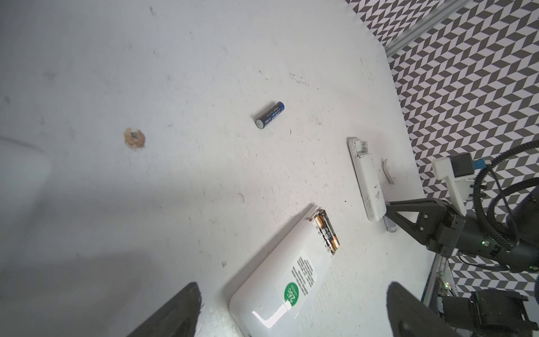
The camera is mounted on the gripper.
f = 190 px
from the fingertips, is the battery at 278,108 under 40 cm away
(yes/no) yes
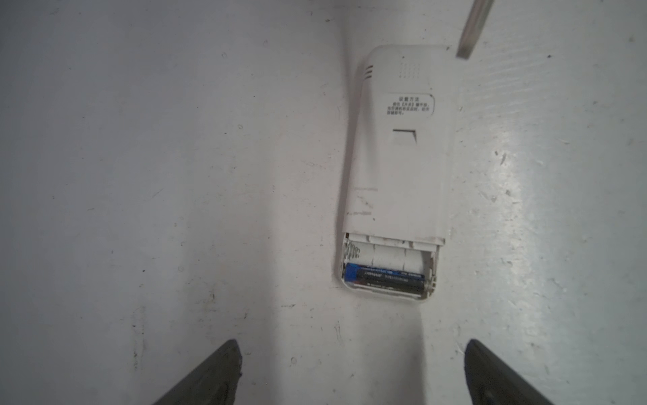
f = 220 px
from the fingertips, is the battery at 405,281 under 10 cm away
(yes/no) yes
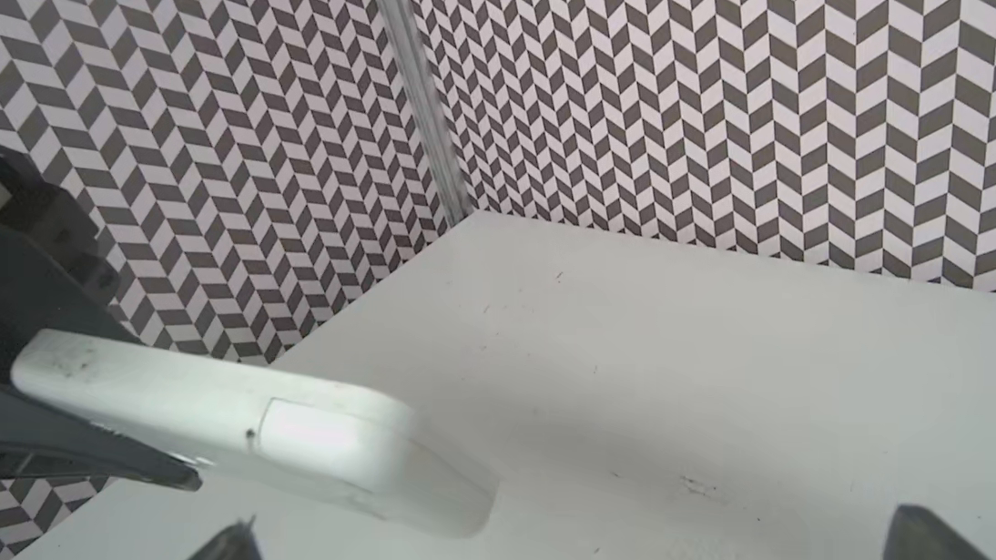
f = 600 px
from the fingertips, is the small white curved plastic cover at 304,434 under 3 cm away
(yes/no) no
